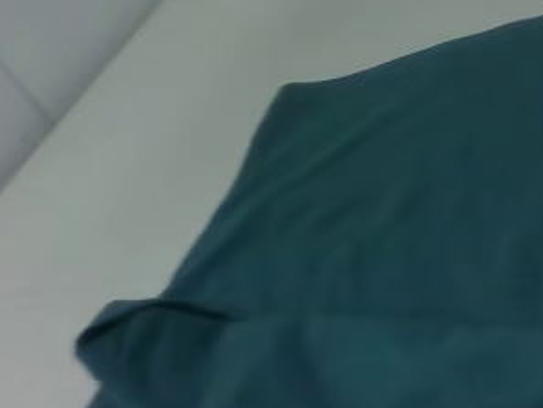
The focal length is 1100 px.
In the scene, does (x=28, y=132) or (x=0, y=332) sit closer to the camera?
(x=0, y=332)

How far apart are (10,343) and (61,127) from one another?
334 mm

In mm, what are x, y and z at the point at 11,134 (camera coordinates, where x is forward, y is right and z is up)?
(1022, -240, 64)

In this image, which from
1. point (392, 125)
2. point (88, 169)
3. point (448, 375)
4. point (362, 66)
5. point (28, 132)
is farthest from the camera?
point (28, 132)

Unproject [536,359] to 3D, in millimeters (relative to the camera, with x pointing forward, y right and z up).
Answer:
(420, 98, -57)

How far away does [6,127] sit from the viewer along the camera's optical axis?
1.018 meters

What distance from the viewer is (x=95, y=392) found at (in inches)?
23.94

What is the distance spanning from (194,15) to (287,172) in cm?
41.2

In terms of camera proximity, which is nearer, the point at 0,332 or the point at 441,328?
the point at 441,328

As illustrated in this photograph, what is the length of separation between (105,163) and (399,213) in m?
0.384

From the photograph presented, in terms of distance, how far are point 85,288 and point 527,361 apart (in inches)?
14.69

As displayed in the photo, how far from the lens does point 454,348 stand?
0.453 m

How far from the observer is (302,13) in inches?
33.94

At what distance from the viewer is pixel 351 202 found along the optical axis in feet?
1.937

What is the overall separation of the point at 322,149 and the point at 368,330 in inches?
7.18

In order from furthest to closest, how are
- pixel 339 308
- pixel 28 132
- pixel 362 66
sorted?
pixel 28 132 > pixel 362 66 > pixel 339 308

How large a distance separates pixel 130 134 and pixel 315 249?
354 mm

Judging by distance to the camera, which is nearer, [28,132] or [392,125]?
[392,125]

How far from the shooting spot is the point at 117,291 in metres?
0.691

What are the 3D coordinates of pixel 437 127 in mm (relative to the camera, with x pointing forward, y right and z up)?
(596, 90, 41)

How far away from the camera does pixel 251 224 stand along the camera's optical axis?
0.641 m

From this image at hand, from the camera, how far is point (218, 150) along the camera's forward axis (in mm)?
762

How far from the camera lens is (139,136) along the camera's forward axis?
2.886ft
